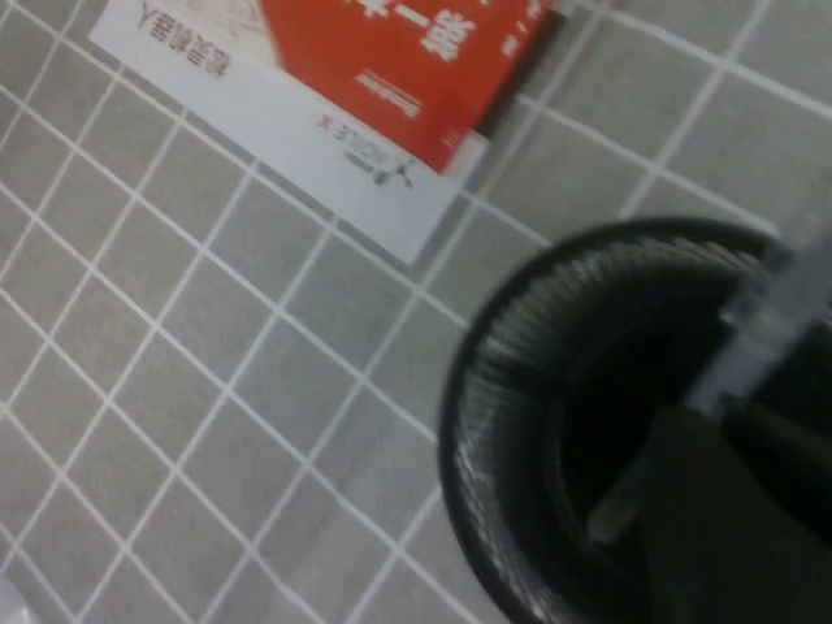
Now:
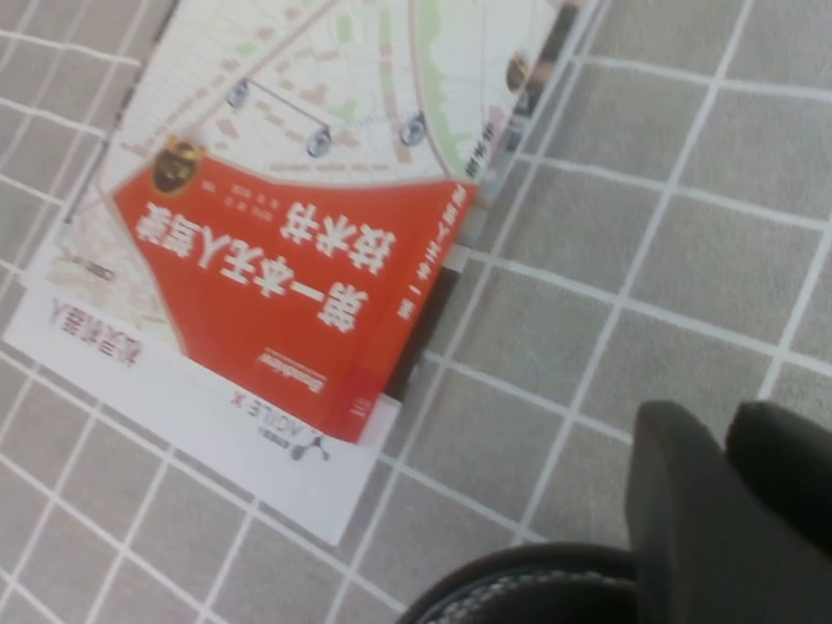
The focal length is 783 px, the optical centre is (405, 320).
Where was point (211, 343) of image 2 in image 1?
[308, 59]
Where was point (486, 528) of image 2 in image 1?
hidden
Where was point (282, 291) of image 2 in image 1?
[386, 13]
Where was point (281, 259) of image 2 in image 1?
out of view
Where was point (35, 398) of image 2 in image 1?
[119, 100]
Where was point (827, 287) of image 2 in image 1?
out of view
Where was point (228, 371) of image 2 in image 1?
[323, 88]
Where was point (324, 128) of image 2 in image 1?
out of view
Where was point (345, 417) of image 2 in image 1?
[435, 146]
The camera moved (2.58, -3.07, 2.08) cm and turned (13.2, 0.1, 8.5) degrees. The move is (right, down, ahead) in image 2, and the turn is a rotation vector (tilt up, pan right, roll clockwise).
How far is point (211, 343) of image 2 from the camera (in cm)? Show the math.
In image 1: (308, 59)
Lens distortion: small
With the camera's turn undone = (308, 59) rotated by (-13.2, -0.1, -8.5) degrees = (288, 264)
Disparity in y = 264 - 343 = -79 px
Pixels from centre = 264 - 320 = -56 px
Depth = (focal length * move down - pixels from centre * move ahead) / disparity = (783 * (-3.07) - (-56) * 2.08) / (-79) = (-2403.81 - (-116.48)) / (-79) = -2287.33 / (-79) = 29.0 cm
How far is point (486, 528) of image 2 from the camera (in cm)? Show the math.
In image 1: hidden, so can't triangulate
Estimated depth: about 24.7 cm
